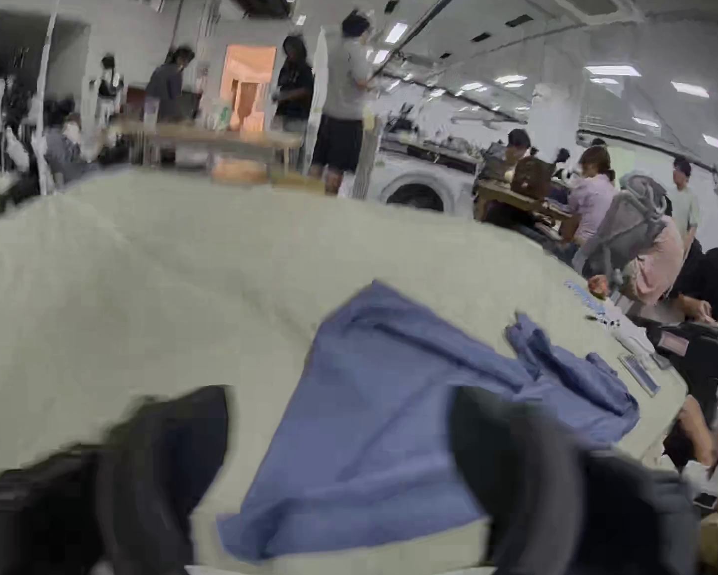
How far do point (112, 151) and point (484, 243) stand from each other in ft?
12.021

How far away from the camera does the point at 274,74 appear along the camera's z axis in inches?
179.32

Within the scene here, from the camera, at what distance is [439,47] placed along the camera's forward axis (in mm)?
6055

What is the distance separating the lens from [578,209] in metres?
1.307

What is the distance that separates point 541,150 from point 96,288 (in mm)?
7232

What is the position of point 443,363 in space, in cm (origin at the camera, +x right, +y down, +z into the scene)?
(11.8, 10.7, 37.6)

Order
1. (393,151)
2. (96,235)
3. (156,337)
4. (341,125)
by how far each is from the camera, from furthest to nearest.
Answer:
1. (341,125)
2. (393,151)
3. (96,235)
4. (156,337)

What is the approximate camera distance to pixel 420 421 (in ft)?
0.940

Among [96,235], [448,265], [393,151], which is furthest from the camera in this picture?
[393,151]

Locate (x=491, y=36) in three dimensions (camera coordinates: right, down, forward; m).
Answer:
(4.177, -7.239, 5.555)

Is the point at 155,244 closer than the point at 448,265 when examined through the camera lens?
Yes

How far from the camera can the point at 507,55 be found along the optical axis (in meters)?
5.299

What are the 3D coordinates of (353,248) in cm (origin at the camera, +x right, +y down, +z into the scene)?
(-1.2, -9.0, 65.5)

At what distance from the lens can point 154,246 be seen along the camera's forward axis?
428mm

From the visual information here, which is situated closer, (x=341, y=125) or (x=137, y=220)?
(x=137, y=220)

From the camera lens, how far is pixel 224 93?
4.546 m

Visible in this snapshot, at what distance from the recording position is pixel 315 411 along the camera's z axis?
271 mm

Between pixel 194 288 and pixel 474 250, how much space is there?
0.811 m

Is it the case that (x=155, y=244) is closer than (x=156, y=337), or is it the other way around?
(x=156, y=337)

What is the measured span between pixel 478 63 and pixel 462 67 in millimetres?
579

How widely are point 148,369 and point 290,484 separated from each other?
0.622 feet

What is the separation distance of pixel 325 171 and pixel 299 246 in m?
1.681

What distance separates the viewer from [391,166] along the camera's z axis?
134.7cm
